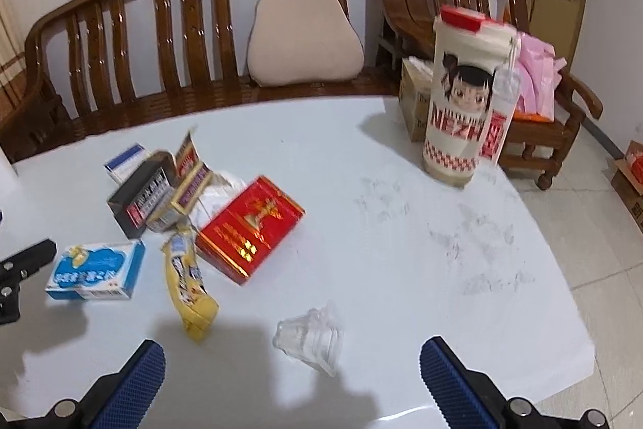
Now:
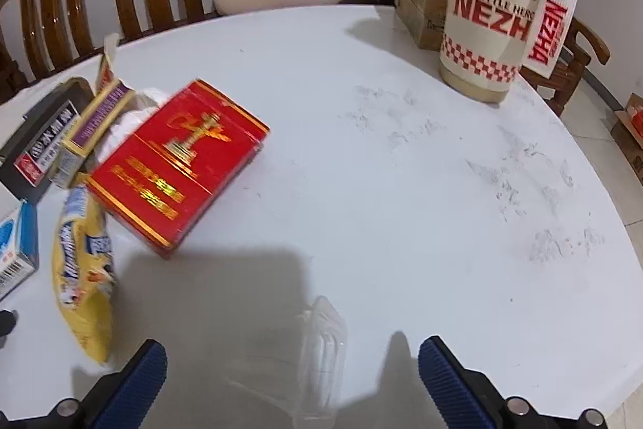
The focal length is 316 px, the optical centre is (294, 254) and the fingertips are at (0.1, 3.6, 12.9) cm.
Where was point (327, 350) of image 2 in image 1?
[333, 337]
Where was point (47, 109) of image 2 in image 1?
[147, 173]
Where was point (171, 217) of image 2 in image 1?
[249, 260]
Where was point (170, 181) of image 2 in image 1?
[248, 239]
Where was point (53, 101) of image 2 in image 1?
[150, 167]
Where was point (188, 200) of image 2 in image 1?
[258, 251]
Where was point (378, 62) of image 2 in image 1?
[379, 156]
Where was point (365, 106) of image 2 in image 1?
[366, 194]
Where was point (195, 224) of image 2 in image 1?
[259, 265]
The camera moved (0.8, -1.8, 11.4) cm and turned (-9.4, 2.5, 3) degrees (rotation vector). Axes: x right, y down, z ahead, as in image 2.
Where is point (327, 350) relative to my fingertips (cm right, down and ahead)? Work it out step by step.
Same point in image 1: (333, 337)
Lens distortion: small
With the camera's turn undone = (333, 337) rotated by (9.4, -2.5, -3) degrees = (321, 281)
Disparity in y = 281 - 350 = -69 px
Pixels from centre = 281 - 254 = 27 px
Depth = (focal length * move down - pixels from centre * move ahead) / disparity = (316 * (-1.8) - 27 * 11.4) / (-69) = (-568.8 - 307.8) / (-69) = -876.6 / (-69) = 12.7 cm
Right of the camera ≈ 1.4 cm
Down from the camera ≈ 4.0 cm
From the fingertips = (right, down, depth) - fingertips = (1.4, 4.0, 12.7) - (0.1, 3.6, 12.9) = (1.3, 0.4, -0.2) cm
Between the fingers? yes
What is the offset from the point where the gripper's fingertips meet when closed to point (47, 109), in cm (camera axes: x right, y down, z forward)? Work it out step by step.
Same point in image 1: (147, 173)
Lens distortion: too large to triangulate
Depth by eye ≈ 16.2 cm
Right of the camera ≈ -18.4 cm
Down from the camera ≈ -10.8 cm
From the fingertips = (right, down, depth) - fingertips = (-18.4, -10.8, 16.2) - (0.1, 3.6, 12.9) = (-18.5, -14.4, 3.3) cm
Between the fingers? no
